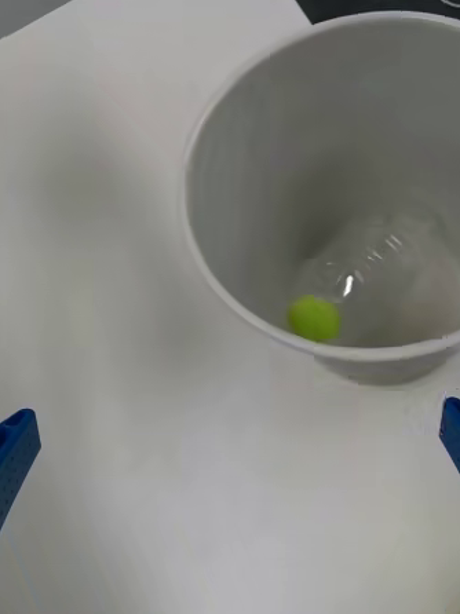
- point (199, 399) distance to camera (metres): 0.512
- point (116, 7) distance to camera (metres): 0.720
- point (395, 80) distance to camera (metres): 0.339
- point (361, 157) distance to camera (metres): 0.419
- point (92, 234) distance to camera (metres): 0.604
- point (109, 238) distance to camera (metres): 0.597
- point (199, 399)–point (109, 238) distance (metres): 0.210
